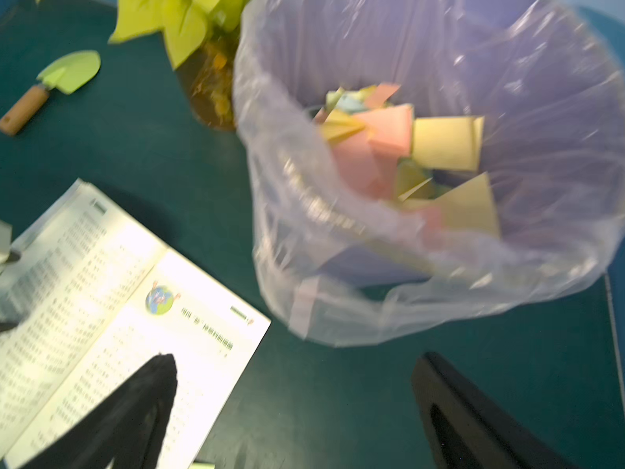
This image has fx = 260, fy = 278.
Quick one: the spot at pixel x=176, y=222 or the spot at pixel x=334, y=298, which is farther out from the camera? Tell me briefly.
The spot at pixel x=176, y=222 is deeper.
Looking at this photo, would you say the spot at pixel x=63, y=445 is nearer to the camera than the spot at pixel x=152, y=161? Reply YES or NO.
YES
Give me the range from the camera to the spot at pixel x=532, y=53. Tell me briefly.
8.7 inches or so.
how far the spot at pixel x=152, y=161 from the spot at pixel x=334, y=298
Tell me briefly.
14.9 inches or so.
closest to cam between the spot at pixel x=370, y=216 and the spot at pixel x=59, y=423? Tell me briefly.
I'd say the spot at pixel x=370, y=216.
